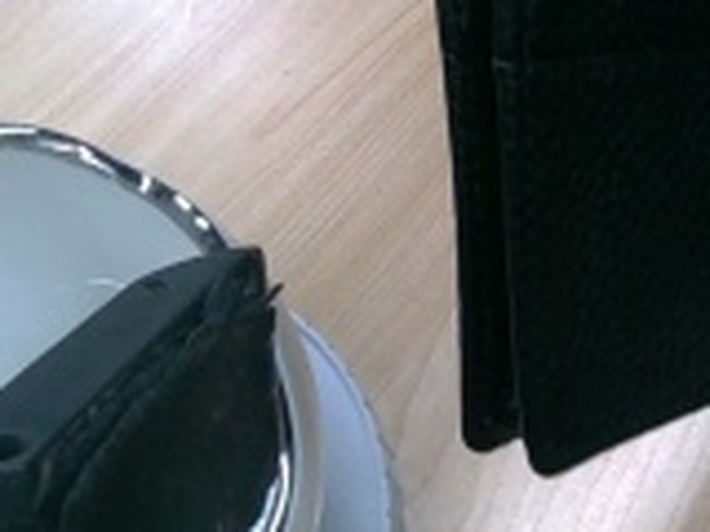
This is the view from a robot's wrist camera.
Looking at this photo, is the spot at pixel (153,46) or the spot at pixel (259,383) farther from where the picture was taken? Use a full sentence.
Between the spot at pixel (153,46) and the spot at pixel (259,383), the more distant from the lens is the spot at pixel (153,46).
Between the spot at pixel (499,281) and the spot at pixel (224,113), what's closest to the camera? Use a full sentence.
Between the spot at pixel (499,281) and the spot at pixel (224,113), the one closer to the camera is the spot at pixel (499,281).
The spot at pixel (521,50) — depth? Use a full sentence.
From where the picture was taken, the spot at pixel (521,50) is about 11.3 centimeters away.
what depth is the spot at pixel (619,458) at
Use a full sentence.
The distance between the lens and the spot at pixel (619,458) is 24.0 centimeters.
Find the distance between the spot at pixel (583,343) and the camera. Use a full sentence.
From where the picture was taken, the spot at pixel (583,343) is about 12.5 centimeters away.
